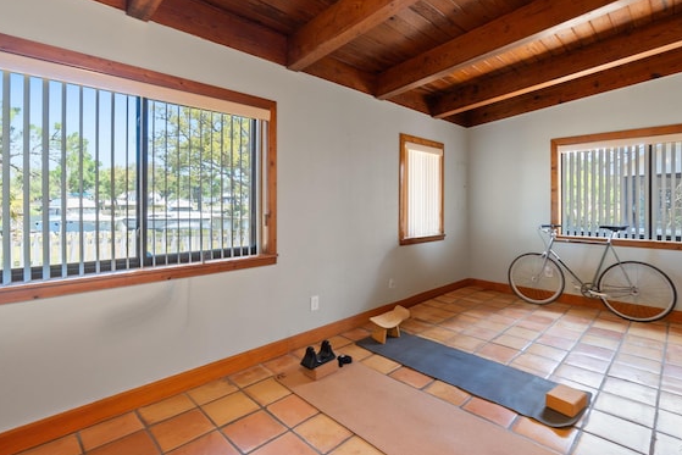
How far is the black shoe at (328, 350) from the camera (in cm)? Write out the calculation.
Edge pixels: (322, 340), (331, 360)
Physical size parallel to the image plane ≈ 16.0 cm
Size in the image = √((331 - 322)² + (360 - 340)²) = 22 px
Focal length ≈ 340 px
Depth = focal length × physical size / size in the image = 340 × 16.0 / 22 = 247.3 cm
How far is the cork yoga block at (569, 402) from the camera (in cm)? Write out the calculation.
Edge pixels: (546, 393), (585, 407)
Physical size parallel to the image plane ≈ 24.6 cm
Size in the image = √((585 - 546)² + (407 - 393)²) = 41 px
Depth = focal length × physical size / size in the image = 340 × 24.6 / 41 = 204.0 cm
